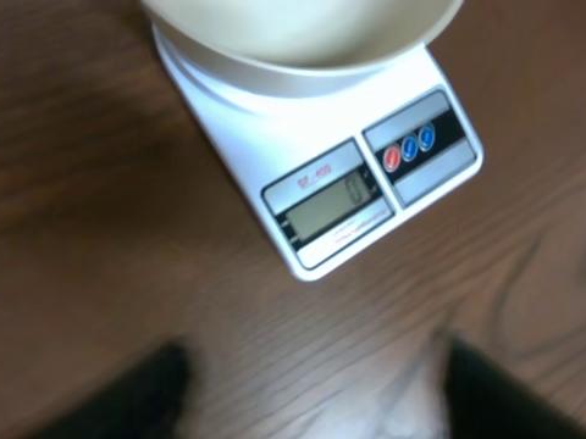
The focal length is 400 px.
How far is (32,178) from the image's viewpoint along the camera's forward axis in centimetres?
22.7

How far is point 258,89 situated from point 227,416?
0.176m

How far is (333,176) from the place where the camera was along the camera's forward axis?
235 mm

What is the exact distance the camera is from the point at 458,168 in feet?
0.831

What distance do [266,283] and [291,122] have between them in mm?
96

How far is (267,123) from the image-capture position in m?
0.230

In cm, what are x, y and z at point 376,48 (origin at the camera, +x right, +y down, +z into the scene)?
(4.3, -8.9, 20.2)

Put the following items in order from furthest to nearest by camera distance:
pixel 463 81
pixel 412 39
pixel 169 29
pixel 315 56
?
pixel 463 81, pixel 315 56, pixel 412 39, pixel 169 29

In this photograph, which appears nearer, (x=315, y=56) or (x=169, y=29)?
(x=169, y=29)

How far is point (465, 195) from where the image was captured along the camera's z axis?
268mm

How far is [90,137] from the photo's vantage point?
0.235 meters

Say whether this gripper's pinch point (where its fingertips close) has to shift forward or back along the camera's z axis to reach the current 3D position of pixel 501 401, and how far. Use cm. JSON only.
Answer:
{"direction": "back", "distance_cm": 3.0}

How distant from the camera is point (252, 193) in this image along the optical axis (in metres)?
0.225

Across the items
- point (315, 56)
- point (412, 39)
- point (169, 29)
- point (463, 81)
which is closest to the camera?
point (169, 29)

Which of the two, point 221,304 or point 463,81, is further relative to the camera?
point 463,81

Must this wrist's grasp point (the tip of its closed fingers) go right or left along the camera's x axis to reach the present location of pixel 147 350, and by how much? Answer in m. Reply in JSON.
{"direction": "left", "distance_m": 0.085}

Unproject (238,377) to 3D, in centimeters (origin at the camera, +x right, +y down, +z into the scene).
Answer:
(-3.1, 9.0, 22.8)

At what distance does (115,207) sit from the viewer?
23.2 centimetres

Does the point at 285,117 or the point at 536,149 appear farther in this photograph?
the point at 536,149

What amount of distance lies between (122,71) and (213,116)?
0.068 meters

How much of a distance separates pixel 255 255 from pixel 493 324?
16.6 cm

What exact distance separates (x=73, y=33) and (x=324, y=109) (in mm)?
156

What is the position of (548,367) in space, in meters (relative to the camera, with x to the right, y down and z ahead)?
(0.176, 0.102, 0.259)

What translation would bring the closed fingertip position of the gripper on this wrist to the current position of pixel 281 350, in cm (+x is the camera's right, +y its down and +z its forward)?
(-1.2, 4.3, 13.9)

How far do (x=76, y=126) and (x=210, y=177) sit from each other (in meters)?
0.081

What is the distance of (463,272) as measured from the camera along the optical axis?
26.0 centimetres

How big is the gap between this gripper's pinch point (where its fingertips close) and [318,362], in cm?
15.0
